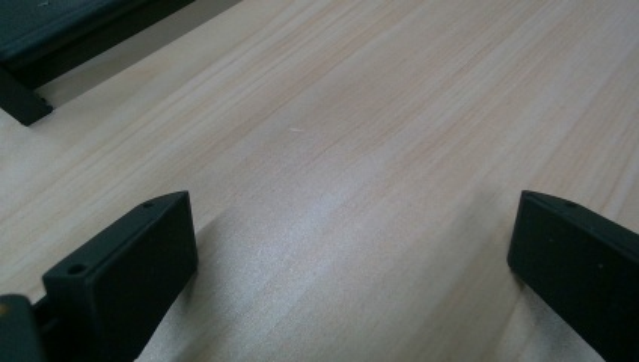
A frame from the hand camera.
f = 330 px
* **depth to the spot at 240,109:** 0.135m
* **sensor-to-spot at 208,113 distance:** 0.134m
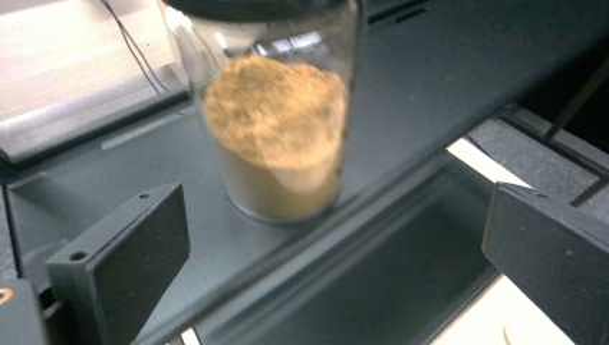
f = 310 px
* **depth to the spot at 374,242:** 0.454m
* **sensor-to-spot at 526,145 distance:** 1.311m
